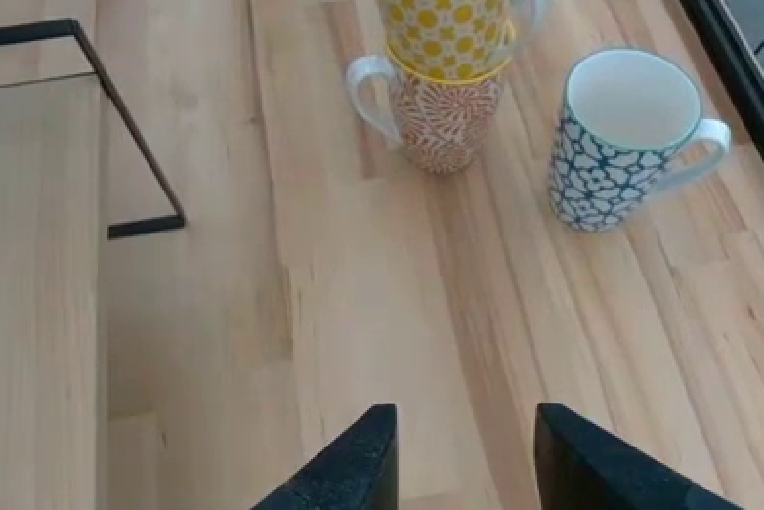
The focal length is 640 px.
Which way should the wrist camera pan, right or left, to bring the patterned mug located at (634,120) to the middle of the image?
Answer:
Right
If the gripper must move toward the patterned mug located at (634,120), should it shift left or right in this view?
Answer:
Right
